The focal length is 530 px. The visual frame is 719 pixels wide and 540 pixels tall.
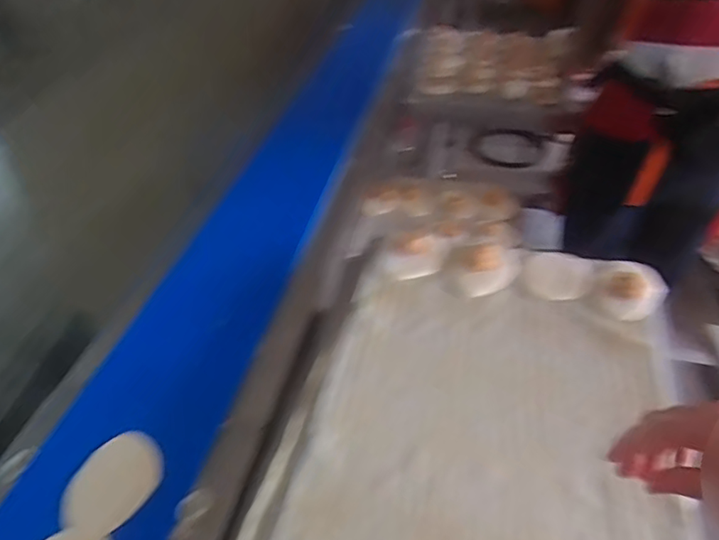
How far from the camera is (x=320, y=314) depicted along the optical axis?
86.6 cm

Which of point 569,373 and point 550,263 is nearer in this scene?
point 569,373

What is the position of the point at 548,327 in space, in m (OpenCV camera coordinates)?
(0.248, 0.076, 0.698)

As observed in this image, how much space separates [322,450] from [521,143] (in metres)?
2.494

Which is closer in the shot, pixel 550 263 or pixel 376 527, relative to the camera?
pixel 376 527

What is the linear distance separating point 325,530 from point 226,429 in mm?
222

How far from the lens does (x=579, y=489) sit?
1.731 feet

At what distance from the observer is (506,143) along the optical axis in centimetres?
275.2

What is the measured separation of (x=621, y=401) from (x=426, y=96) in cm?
115.5

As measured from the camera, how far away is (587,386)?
2.095 ft

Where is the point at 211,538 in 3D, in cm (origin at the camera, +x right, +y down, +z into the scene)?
(-16.4, 29.8, 59.1)

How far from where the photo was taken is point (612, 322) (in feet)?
2.294

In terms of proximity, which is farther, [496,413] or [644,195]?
[644,195]

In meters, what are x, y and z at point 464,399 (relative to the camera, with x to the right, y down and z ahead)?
(0.119, 0.148, 0.607)

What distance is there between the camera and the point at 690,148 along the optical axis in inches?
39.27

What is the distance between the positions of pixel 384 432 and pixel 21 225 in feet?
4.507

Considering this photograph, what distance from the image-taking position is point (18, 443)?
0.801 metres

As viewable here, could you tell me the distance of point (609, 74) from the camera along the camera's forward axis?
1092mm

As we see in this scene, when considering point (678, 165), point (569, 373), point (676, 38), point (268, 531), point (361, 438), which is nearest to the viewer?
point (268, 531)

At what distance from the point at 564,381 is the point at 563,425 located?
6.0 centimetres

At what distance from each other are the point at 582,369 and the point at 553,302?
10.4 centimetres

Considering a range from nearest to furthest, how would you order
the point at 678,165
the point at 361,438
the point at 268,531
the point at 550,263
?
the point at 268,531, the point at 361,438, the point at 550,263, the point at 678,165

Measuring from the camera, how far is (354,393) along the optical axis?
0.605m
